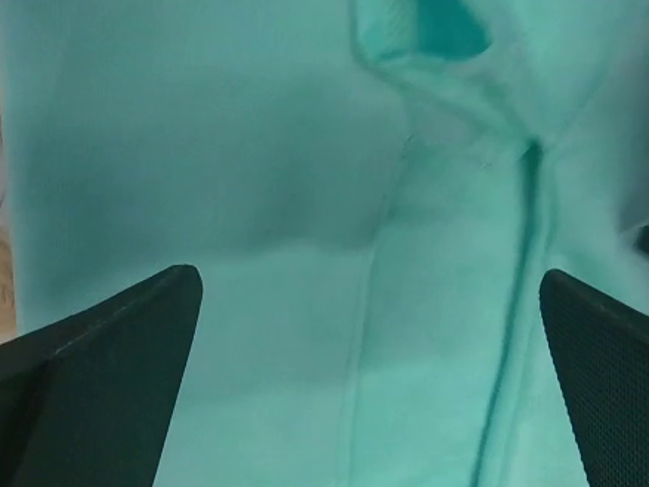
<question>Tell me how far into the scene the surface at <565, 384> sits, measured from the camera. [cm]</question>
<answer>approximately 12.8 centimetres</answer>
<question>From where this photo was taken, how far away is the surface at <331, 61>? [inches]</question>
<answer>approximately 6.8 inches</answer>
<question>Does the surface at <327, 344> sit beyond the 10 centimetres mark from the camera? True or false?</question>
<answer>true</answer>
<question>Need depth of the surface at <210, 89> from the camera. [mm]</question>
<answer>approximately 173 millimetres</answer>
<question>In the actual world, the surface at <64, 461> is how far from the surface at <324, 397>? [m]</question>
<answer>approximately 0.138 metres</answer>
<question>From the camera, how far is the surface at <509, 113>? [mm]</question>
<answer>approximately 171 millimetres</answer>
